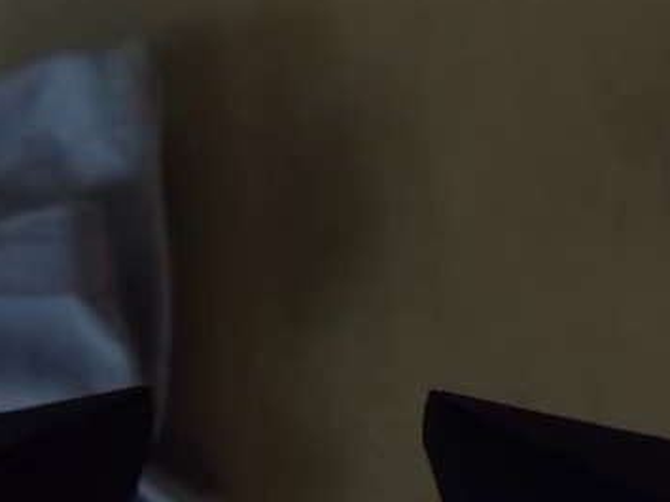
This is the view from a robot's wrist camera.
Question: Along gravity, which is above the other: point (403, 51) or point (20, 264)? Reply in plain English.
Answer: Point (20, 264) is higher.

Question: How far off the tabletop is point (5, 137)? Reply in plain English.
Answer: It's 3 cm up.

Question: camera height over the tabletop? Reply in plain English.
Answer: The camera is at 20 cm.

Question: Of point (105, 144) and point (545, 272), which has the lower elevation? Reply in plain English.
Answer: Point (545, 272) is lower.

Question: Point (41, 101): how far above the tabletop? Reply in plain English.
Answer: Its height is 4 cm.

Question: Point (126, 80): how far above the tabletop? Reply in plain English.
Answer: It's 4 cm up.

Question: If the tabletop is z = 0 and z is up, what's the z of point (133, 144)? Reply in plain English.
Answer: Its height is 4 cm.

